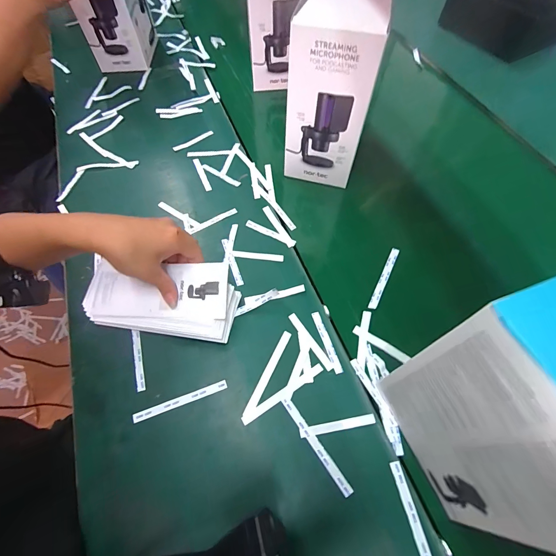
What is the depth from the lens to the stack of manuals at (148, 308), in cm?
42.2
